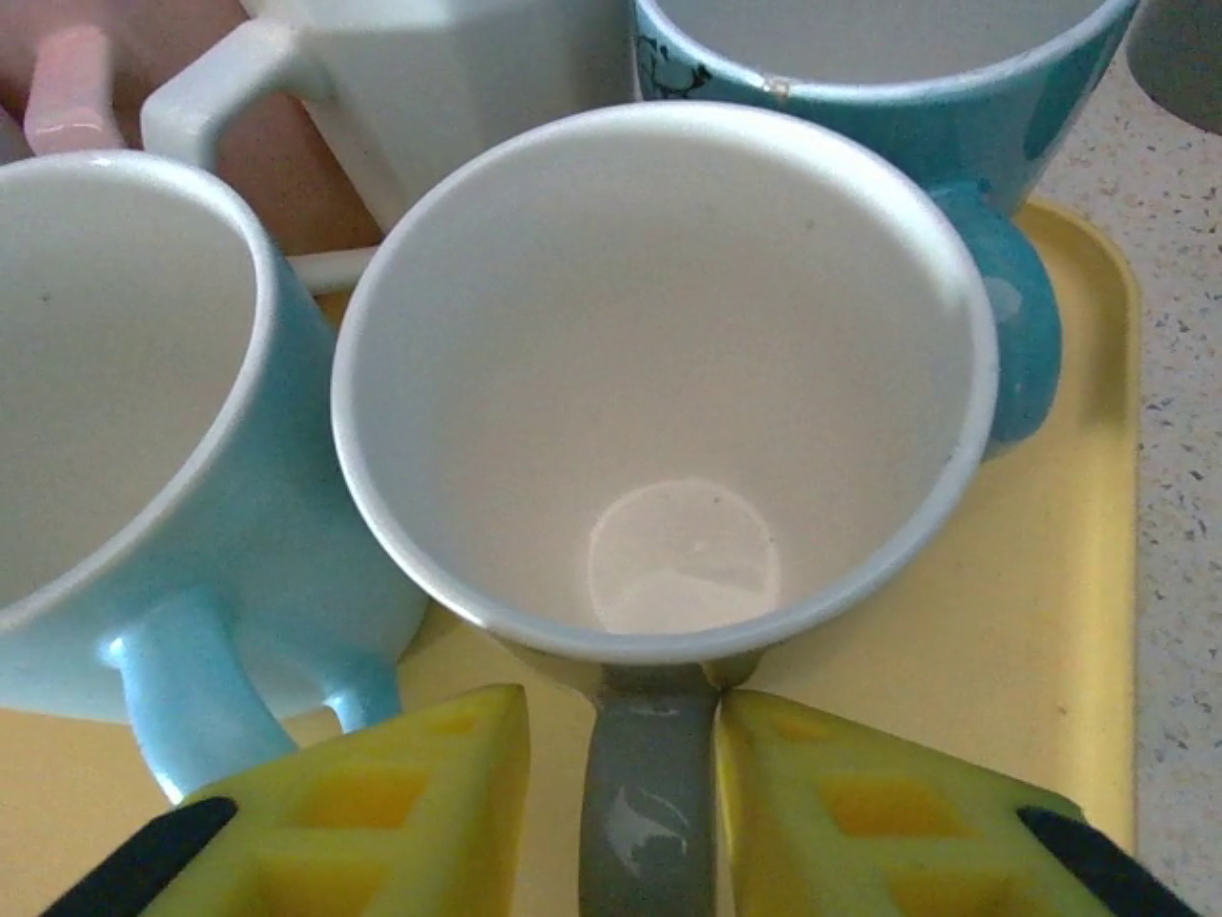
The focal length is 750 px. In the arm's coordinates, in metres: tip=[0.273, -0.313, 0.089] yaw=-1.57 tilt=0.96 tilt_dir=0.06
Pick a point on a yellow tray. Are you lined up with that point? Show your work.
Yellow tray: at (990, 658)
Going straight down, the gripper lands at: (621, 730)
Offset right in the image ~ 0.075 m
Offset up in the image ~ 0.025 m
Image right, in the arm's axes = (cos(yaw), sin(yaw)) = (cos(-1.57), sin(-1.57)) = (0.001, -1.000)
Image up, in the arm's axes = (-sin(yaw), cos(yaw)) = (1.000, 0.001)
Move = offset right * image right + offset up * image up = 0.075 * (0.001, -1.000) + 0.025 * (1.000, 0.001) = (0.025, -0.075) m
Target = tip + move = (0.273, -0.313) + (0.025, -0.075) = (0.298, -0.388) m
Length of the move = sqrt(0.025**2 + (-0.075)**2) = 0.079 m
Lined up (within 0.02 m)? 0.079 >= 0.02, so no
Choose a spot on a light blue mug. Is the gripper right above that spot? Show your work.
Light blue mug: at (961, 90)
Going straight down, the gripper lands at: (621, 730)
Offset right in the image ~ 0.049 m
Offset up in the image ~ 0.080 m
Image right, in the arm's axes = (cos(yaw), sin(yaw)) = (cos(-1.57), sin(-1.57)) = (0.001, -1.000)
Image up, in the arm's axes = (-sin(yaw), cos(yaw)) = (1.000, 0.001)
Move = offset right * image right + offset up * image up = 0.049 * (0.001, -1.000) + 0.080 * (1.000, 0.001) = (0.080, -0.049) m
Target = tip + move = (0.273, -0.313) + (0.080, -0.049) = (0.353, -0.362) m
Length of the move = sqrt(0.080**2 + (-0.049)**2) = 0.094 m
Lined up (within 0.02 m)? 0.094 >= 0.02, so no
